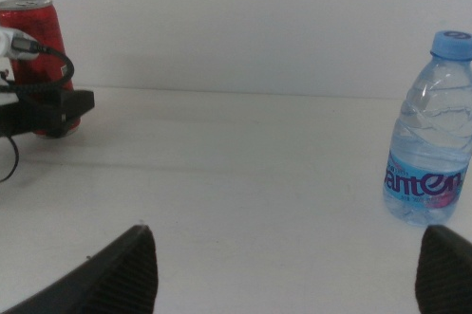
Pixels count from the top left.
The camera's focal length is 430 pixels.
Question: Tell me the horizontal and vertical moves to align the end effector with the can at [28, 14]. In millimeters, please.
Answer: left: 246; up: 46

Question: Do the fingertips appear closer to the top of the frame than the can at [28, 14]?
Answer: No.

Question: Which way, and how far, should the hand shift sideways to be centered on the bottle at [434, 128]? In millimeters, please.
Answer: right: 130

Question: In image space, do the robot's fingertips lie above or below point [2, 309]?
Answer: Above.

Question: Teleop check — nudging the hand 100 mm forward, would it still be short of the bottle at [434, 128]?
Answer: Yes.

